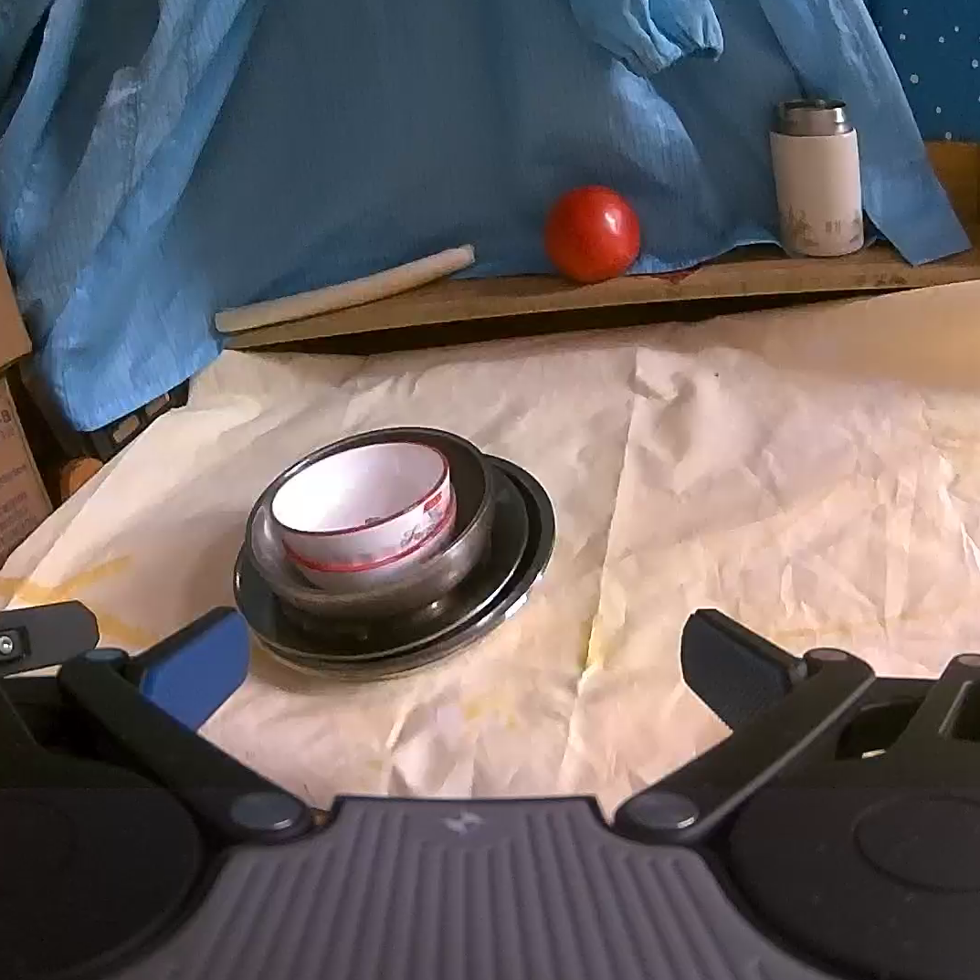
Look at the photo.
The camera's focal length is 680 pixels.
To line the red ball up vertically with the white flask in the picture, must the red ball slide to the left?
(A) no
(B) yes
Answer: A
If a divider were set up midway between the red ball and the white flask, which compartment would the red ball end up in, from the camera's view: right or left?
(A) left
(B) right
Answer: A
